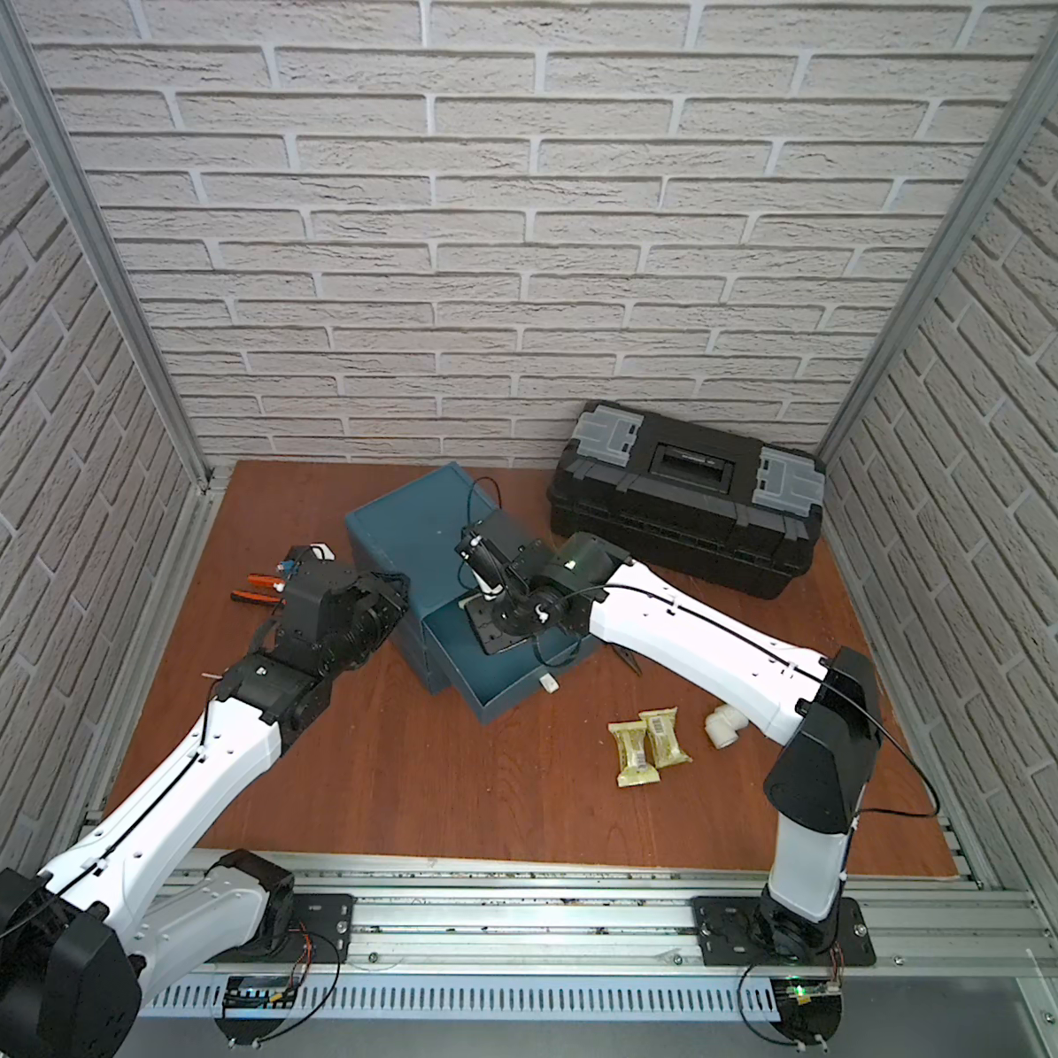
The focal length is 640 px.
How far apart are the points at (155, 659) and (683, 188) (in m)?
1.033
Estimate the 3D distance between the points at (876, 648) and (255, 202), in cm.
117.3
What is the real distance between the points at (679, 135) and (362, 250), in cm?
44.9
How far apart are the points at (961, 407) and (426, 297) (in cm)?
78.3
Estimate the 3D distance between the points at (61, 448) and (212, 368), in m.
0.313
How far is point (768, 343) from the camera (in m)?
1.056
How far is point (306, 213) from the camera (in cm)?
89.4
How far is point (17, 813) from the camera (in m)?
0.782
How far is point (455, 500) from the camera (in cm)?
89.5
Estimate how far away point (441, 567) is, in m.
0.818
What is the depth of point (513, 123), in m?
0.803
